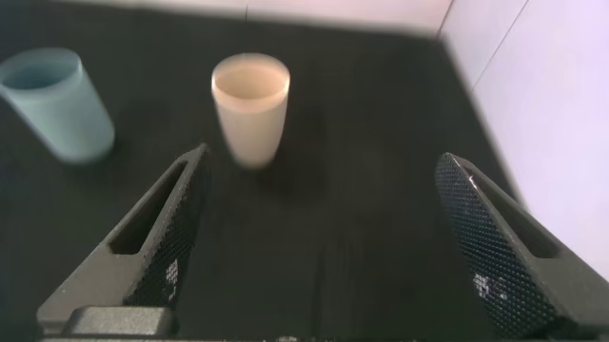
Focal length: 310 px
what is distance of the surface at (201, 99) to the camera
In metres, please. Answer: 0.445 metres
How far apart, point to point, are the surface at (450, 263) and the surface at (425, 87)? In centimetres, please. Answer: 30.4 centimetres
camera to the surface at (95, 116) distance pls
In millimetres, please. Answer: 339 millimetres
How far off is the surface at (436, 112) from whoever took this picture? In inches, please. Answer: 18.5 inches
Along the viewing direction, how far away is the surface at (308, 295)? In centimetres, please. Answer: 29.0 centimetres
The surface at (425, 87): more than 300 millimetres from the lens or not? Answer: yep
